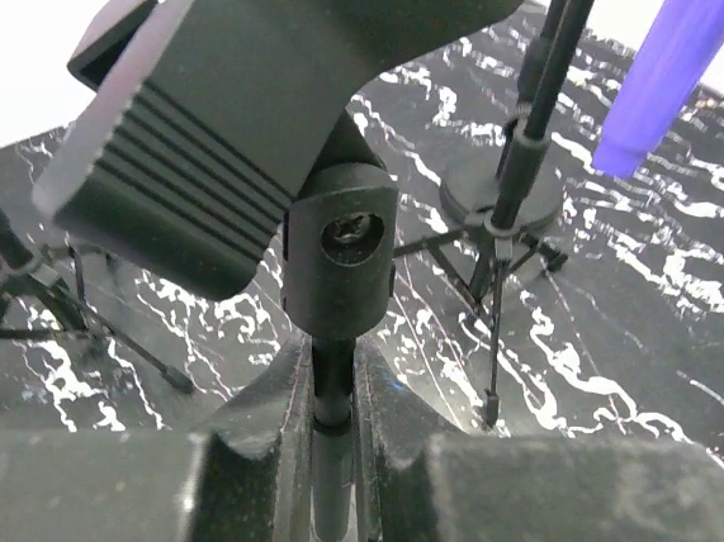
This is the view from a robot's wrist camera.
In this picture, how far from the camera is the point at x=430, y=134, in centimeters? That's 51.9 cm.
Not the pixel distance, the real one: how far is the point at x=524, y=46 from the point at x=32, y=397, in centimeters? About 64.0 cm.
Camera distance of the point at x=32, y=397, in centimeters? Depth: 33.9 cm.
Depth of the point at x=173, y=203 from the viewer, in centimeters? Somewhere near 6.7 cm.
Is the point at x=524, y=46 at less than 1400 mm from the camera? Yes.
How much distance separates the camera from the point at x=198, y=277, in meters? I'd say 0.073 m.
